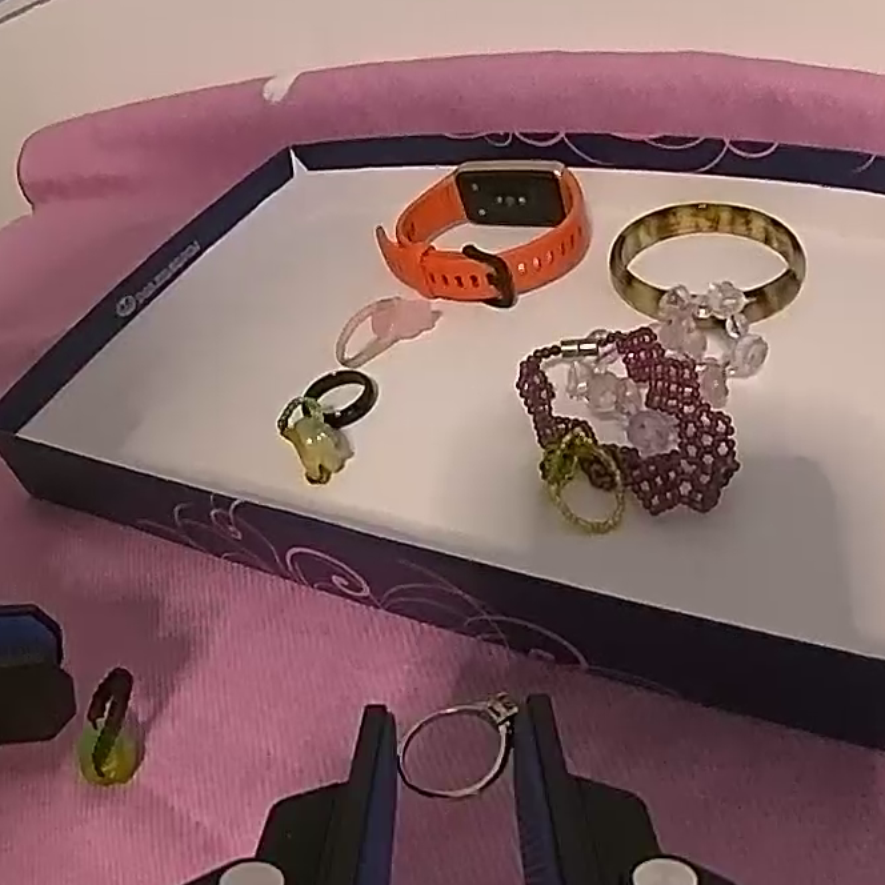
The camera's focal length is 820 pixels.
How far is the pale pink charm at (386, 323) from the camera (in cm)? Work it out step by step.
Actual size ≈ 3.4 cm
Edge pixels: (336, 351), (428, 301)
Apparent size = √((428 - 336)² + (351 - 301)²) = 105 px
Distance = focal length · actual size / apparent size = 820 · 3.4 / 105 = 26.6 cm
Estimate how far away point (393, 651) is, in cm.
17.9
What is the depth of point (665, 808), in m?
0.140
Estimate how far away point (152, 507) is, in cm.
20.4
